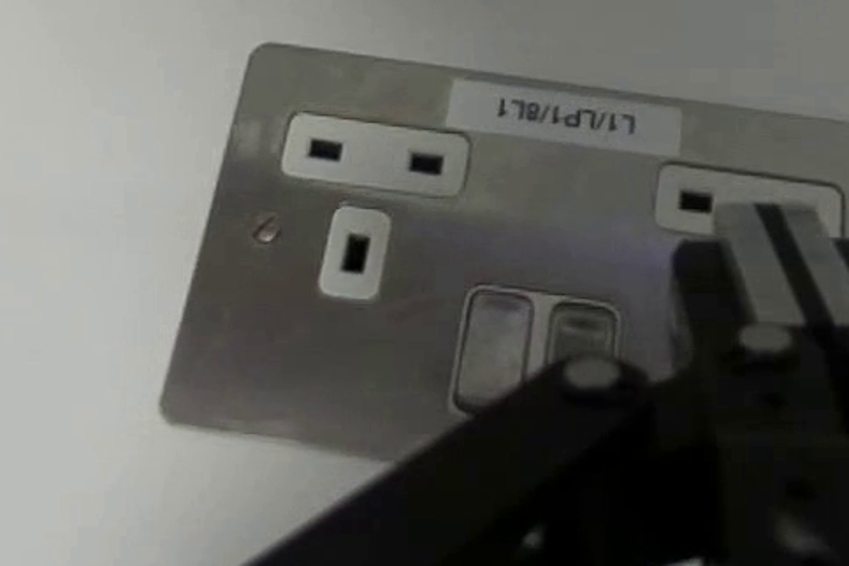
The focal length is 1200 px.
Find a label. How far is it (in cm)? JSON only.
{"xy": [489, 106], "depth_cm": 26.6}
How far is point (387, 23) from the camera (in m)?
0.275
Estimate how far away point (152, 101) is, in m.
0.267
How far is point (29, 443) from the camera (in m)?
0.238
